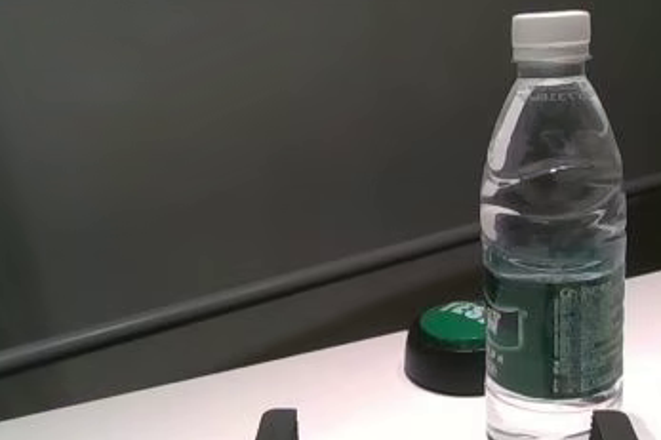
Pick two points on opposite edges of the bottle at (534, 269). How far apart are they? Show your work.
Actual size ~ 5.8 cm
Endpoints: (484, 269), (623, 269)
Size in the image = 623 - 484 = 139 px
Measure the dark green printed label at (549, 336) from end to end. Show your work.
Actual size ~ 5.6 cm
Endpoints: (488, 336), (620, 336)
Size in the image = 620 - 488 = 132 px
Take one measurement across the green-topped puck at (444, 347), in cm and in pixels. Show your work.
Actual size ~ 5.7 cm
Endpoints: (444, 305), (444, 393)
Size in the image = 393 - 305 = 88 px
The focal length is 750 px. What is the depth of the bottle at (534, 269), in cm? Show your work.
Distance = focal length * actual size / size in the image = 750 * 5.8 / 139 = 31.3 cm
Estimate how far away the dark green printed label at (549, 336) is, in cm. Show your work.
Distance = focal length * actual size / size in the image = 750 * 5.6 / 132 = 31.8 cm
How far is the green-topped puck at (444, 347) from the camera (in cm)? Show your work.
Distance = focal length * actual size / size in the image = 750 * 5.7 / 88 = 48.6 cm
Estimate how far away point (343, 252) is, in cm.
106.0
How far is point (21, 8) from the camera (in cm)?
78.8
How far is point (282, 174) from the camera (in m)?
0.984
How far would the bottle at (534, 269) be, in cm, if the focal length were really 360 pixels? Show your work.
Distance = focal length * actual size / size in the image = 360 * 5.8 / 139 = 15.0 cm
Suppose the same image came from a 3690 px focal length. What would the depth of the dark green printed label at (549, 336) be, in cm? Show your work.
Distance = focal length * actual size / size in the image = 3690 * 5.6 / 132 = 156.5 cm
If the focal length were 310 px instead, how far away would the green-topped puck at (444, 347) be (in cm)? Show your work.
Distance = focal length * actual size / size in the image = 310 * 5.7 / 88 = 20.1 cm
